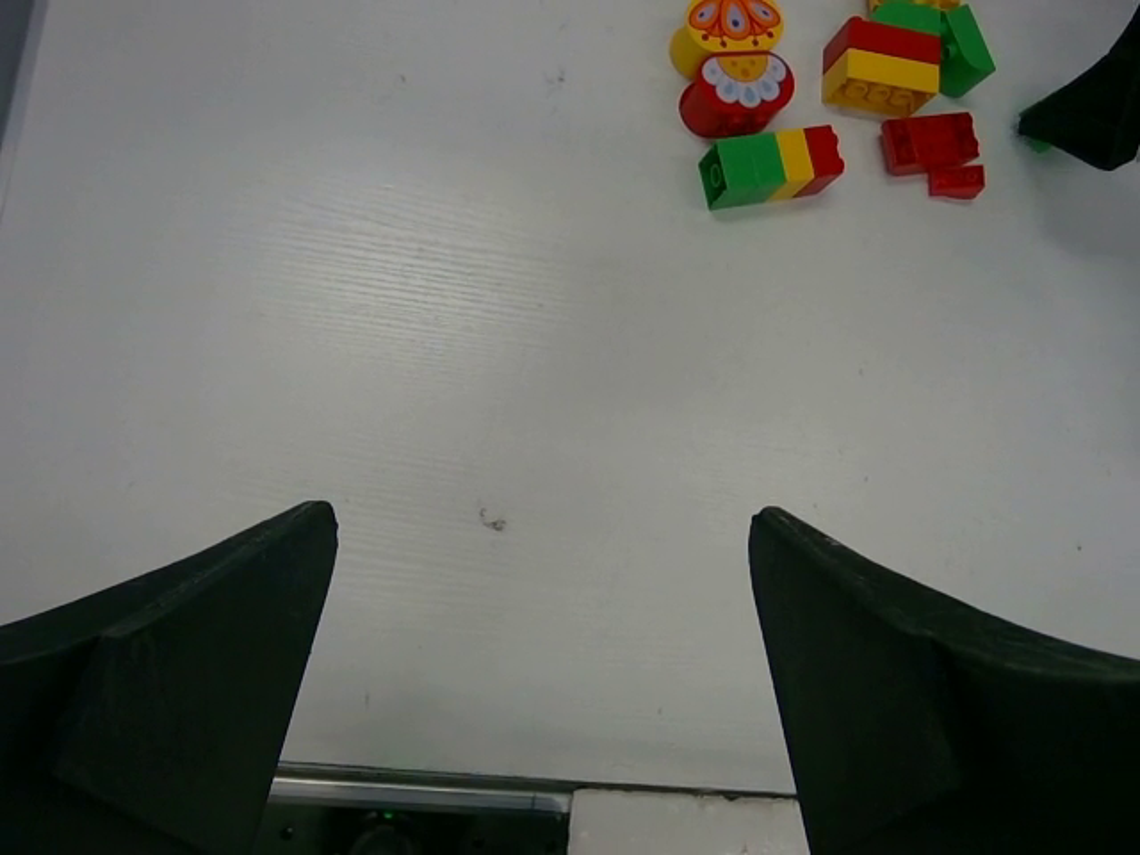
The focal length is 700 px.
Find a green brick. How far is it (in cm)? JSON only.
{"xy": [741, 168], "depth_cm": 40.6}
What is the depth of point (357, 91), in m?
0.404
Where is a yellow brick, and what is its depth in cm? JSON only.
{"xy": [868, 81], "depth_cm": 42.6}
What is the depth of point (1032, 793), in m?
0.062
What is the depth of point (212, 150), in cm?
38.7
